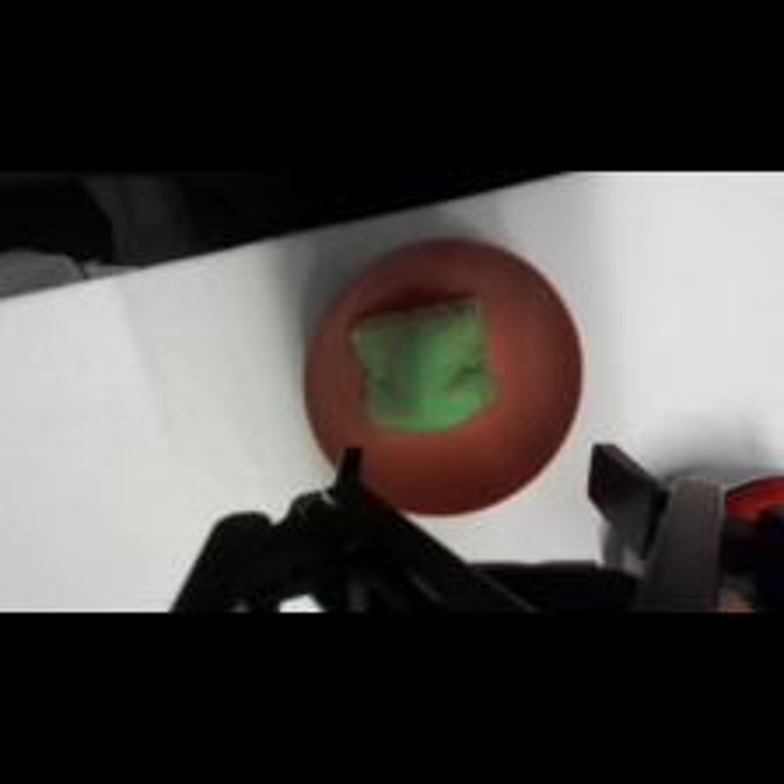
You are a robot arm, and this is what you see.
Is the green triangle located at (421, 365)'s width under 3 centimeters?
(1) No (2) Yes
(1) No
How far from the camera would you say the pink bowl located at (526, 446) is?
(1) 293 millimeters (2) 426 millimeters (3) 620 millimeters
(1) 293 millimeters
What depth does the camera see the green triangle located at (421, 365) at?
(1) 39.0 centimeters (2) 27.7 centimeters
(2) 27.7 centimeters
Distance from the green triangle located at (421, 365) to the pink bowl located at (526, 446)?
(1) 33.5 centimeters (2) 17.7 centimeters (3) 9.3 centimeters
(3) 9.3 centimeters
